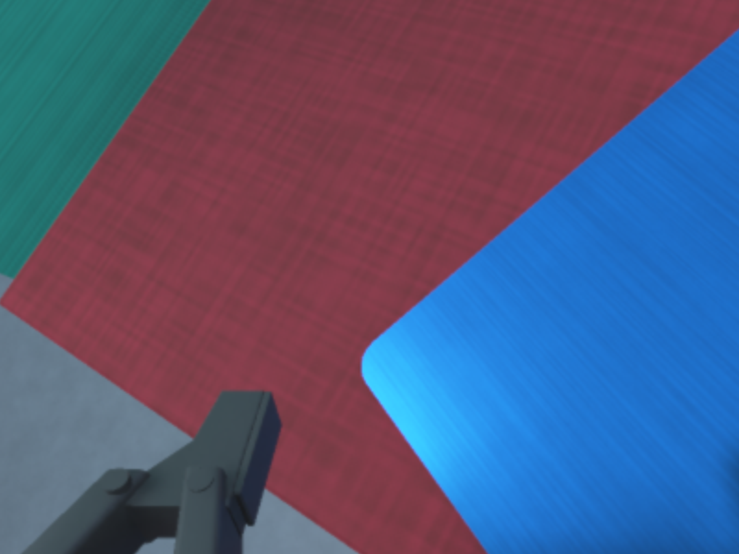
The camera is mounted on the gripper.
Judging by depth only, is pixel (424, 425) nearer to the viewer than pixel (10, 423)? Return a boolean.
True
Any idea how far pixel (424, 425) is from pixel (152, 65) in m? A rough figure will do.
That's roughly 0.40 m.
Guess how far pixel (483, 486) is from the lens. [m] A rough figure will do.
Approximately 0.18 m.
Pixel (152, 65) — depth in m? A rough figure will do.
It's roughly 0.50 m from the lens.
